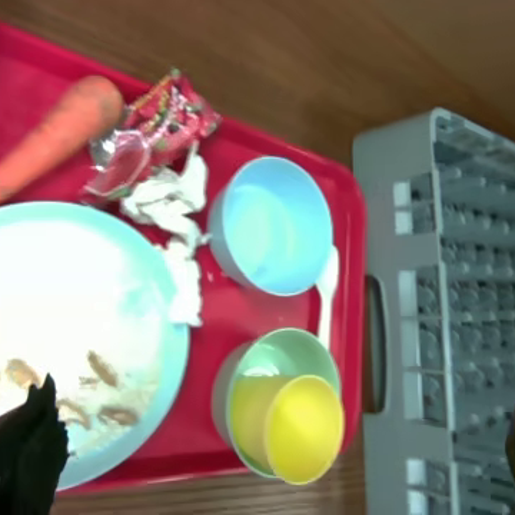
Which side of the plate at (37, 252) are the jaws on in the picture, left or right? Answer: right
Work out the camera-relative left/right, up/down and forward/back move that takes the orange carrot at (86, 113) to the spot where the plate at (37, 252) is. (in inches) Answer: 1.1 in left / 3.7 in down / 0.3 in back
